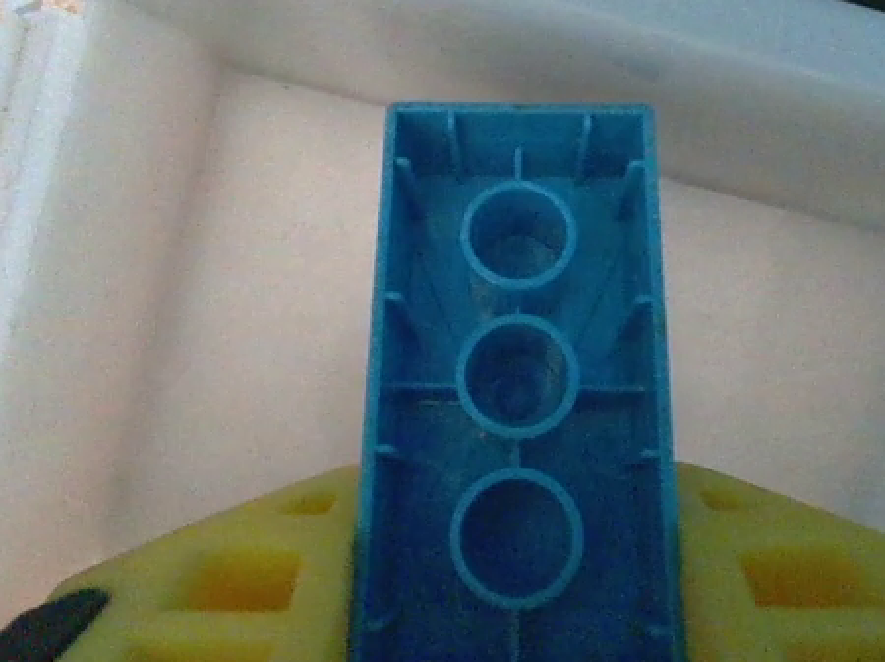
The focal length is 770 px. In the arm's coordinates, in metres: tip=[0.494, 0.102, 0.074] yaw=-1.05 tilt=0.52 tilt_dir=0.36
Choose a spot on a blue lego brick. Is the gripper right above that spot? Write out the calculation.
Blue lego brick: pixel (518, 547)
Spot straight below the gripper: (517, 505)
Offset right in the picture ≈ -0.002 m
Offset up in the picture ≈ 0.001 m
Picture right, in the arm's axes = (cos(yaw), sin(yaw)) = (cos(-1.05), sin(-1.05)) = (0.498, -0.867)
Picture up, in the arm's axes = (-sin(yaw), cos(yaw)) = (0.867, 0.498)
Move = offset right · picture right + offset up · picture up = -0.002 · (0.498, -0.867) + 0.001 · (0.867, 0.498) = (0.000, 0.002) m
Target = tip + move = (0.494, 0.102) + (0.000, 0.002) = (0.494, 0.104) m
Length of the move = √(0.000² + 0.002²) = 0.002 m
Lined up (within 0.02 m)? 0.002 < 0.02, so yes
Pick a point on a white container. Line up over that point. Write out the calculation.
White container: pixel (59, 413)
Spot straight below the gripper: (517, 505)
Offset right in the picture ≈ -0.069 m
Offset up in the picture ≈ 0.006 m
Picture right, in the arm's axes = (cos(yaw), sin(yaw)) = (cos(-1.05), sin(-1.05)) = (0.498, -0.867)
Picture up, in the arm's axes = (-sin(yaw), cos(yaw)) = (0.867, 0.498)
Move = offset right · picture right + offset up · picture up = -0.069 · (0.498, -0.867) + 0.006 · (0.867, 0.498) = (-0.029, 0.063) m
Target = tip + move = (0.494, 0.102) + (-0.029, 0.063) = (0.465, 0.165) m
Length of the move = √((-0.029)² + 0.063²) = 0.069 m
Lined up already (within 0.02 m)? 0.069 ≥ 0.02, so no
